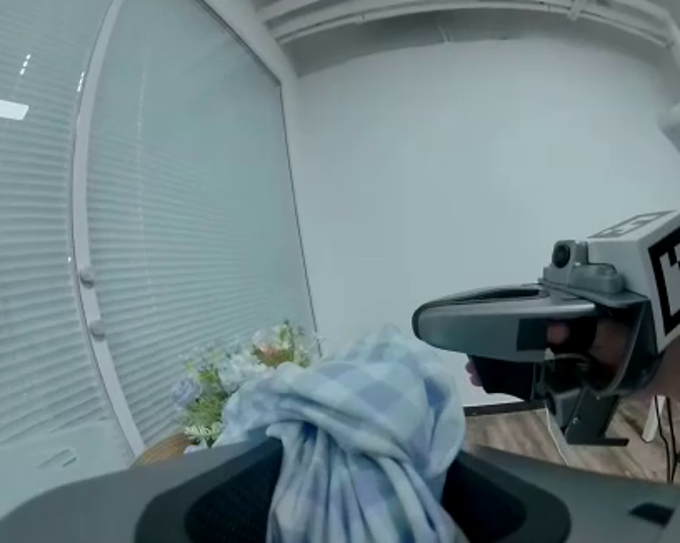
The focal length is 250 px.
How far off is the spot at pixel (180, 167) from whoever took this picture? (Unit: cm) Digits only.
66.0
Tell me how far into the scene the cloth @ (367, 515) sits, measured from the camera. (Unit: cm) Digits only.
4.8
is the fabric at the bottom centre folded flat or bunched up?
It's bunched up and crumpled.
Where along the depth axis is the spot at pixel (370, 145), counting from the camera? (Unit: cm) Digits only.
129.0
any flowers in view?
Yes, there are some.
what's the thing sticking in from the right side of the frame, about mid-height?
It's a grey hand-held gripper with a black-and-white marker block on it.
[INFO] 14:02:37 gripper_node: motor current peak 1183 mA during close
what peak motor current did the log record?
1183 mA
